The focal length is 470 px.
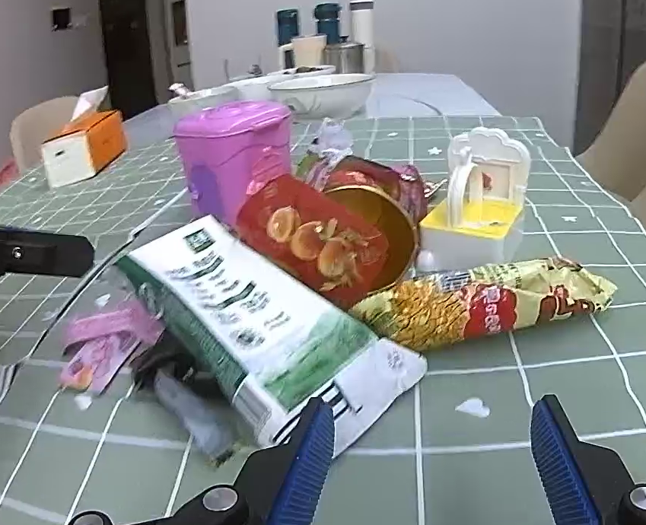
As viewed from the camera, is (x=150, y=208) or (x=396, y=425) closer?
(x=396, y=425)

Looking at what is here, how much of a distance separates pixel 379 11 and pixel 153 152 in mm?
1564

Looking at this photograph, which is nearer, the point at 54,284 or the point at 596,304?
the point at 596,304

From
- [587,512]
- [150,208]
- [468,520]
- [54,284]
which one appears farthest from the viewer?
[150,208]

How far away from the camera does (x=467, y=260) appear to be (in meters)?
0.274

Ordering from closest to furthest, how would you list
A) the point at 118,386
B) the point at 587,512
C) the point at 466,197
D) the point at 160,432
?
the point at 587,512
the point at 160,432
the point at 118,386
the point at 466,197

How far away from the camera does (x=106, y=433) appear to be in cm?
20.2

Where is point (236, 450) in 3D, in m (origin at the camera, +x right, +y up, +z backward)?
(-0.039, -0.077, -0.185)

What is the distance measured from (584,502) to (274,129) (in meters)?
0.339

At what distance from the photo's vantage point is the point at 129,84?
3.610 m

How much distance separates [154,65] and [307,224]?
447.0cm

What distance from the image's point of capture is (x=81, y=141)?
0.612m

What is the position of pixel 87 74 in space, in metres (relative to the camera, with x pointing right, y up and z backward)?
(-1.791, 1.356, -2.947)

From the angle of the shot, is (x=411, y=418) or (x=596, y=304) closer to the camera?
(x=411, y=418)

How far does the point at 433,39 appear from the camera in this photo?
1880mm

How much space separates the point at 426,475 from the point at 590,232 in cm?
24.2

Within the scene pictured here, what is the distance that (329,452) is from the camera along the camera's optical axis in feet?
0.382

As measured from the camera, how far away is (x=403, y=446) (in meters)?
0.175

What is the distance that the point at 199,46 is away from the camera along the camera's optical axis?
6.710ft

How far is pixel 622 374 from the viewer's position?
0.598ft

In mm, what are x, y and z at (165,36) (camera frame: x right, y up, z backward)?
(-1620, 2139, -4000)

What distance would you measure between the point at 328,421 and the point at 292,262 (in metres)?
0.112

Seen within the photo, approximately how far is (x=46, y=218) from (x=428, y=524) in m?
0.548
